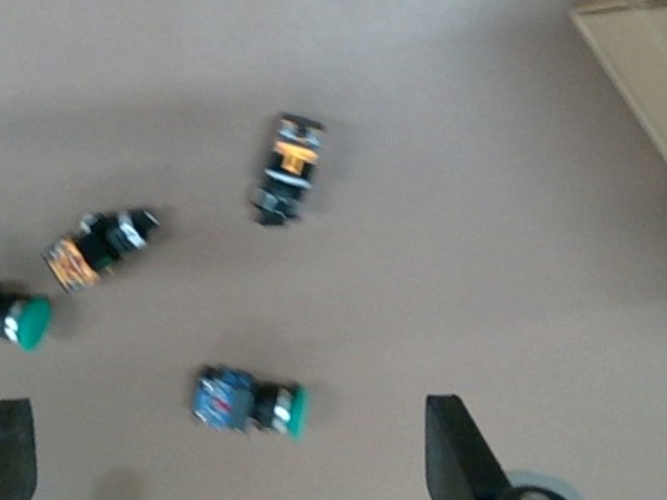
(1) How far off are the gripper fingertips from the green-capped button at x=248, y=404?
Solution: 12.8 in.
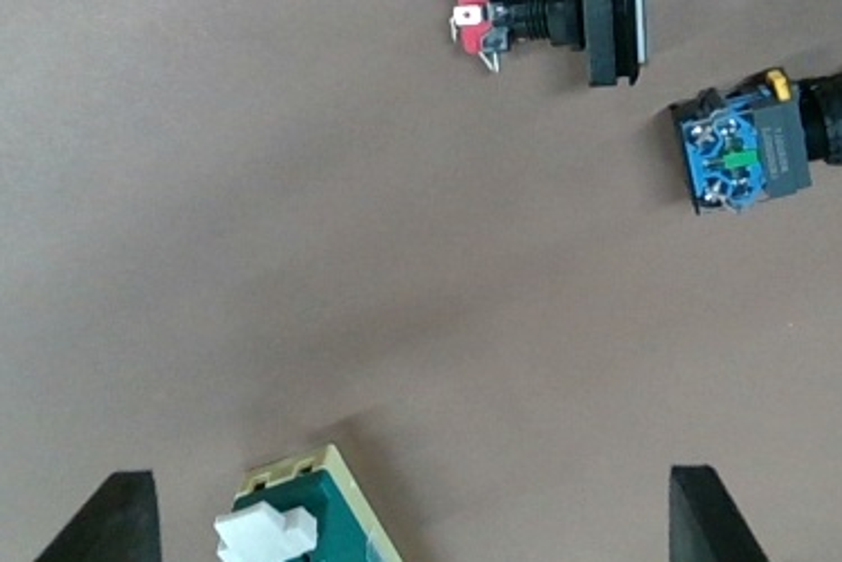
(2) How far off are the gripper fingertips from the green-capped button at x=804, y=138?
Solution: 7.1 in.
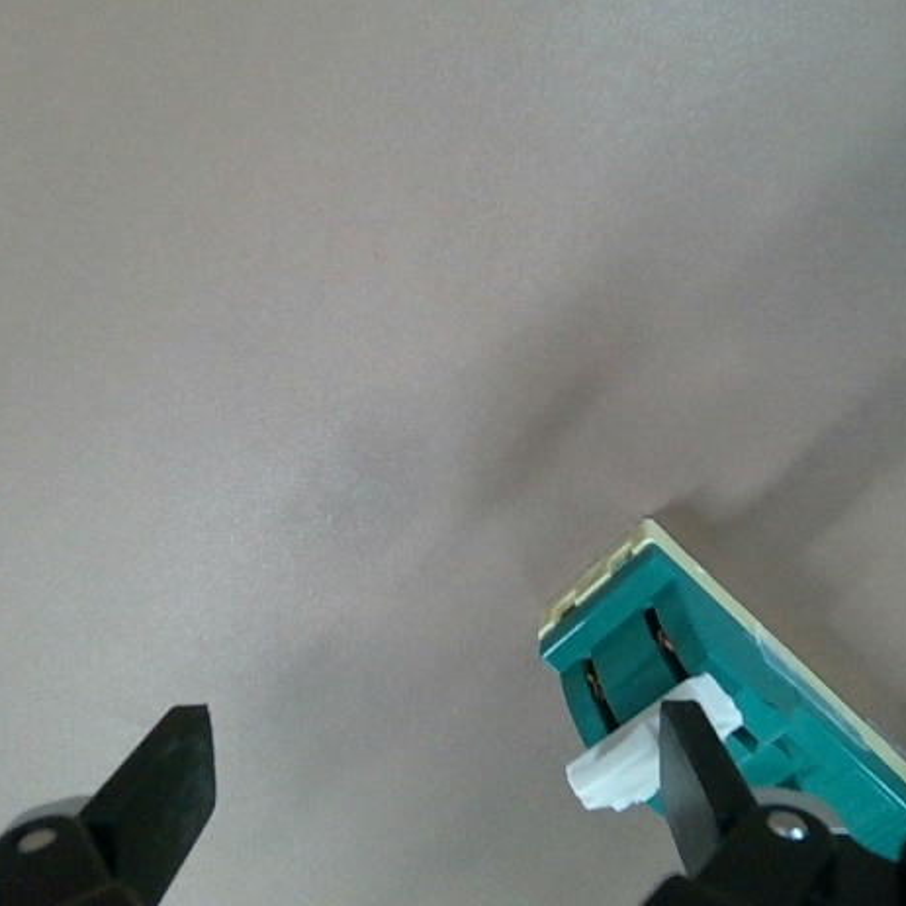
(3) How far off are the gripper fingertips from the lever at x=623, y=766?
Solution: 1.7 in.
